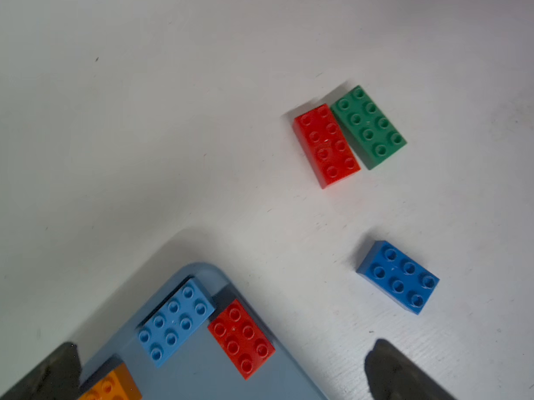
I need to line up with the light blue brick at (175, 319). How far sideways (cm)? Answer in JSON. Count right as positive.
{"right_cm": -4.2}

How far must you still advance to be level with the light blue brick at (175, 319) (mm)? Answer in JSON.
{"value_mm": 109}

